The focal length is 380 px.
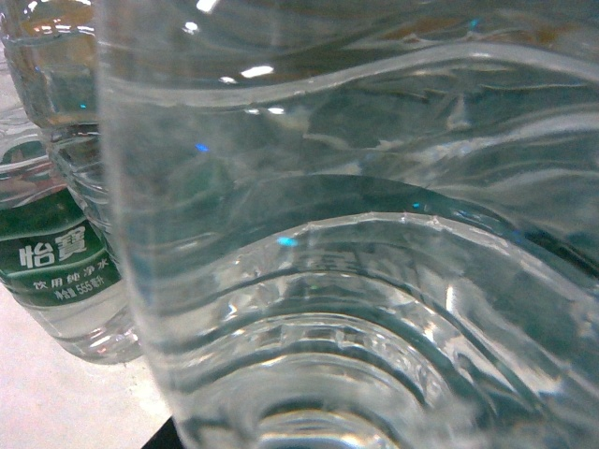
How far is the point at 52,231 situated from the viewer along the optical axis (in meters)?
0.139

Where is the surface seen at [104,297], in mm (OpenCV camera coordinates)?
(-92, 28, 170)

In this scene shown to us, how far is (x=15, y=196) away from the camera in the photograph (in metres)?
0.127

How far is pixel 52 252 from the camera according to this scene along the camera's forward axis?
14.4 centimetres

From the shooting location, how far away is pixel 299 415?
88 mm

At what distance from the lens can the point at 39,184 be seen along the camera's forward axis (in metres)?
0.128

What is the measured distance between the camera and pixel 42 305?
0.529 ft

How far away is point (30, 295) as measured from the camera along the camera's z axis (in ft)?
0.513

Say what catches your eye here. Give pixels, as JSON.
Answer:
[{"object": "bottle", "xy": [356, 281]}]

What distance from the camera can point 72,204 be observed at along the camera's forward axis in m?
0.137
